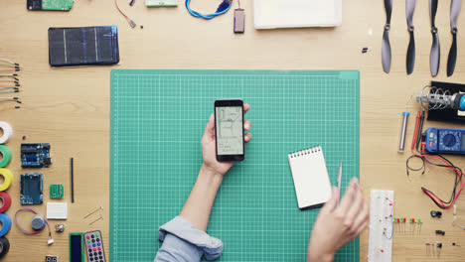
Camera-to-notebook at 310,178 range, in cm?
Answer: 86.3cm
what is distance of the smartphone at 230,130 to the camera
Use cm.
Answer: 82.7cm
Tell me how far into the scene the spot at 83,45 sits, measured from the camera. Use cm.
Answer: 87.0cm
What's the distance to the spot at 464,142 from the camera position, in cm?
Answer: 85.9cm
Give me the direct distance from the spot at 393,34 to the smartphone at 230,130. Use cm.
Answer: 45.7cm
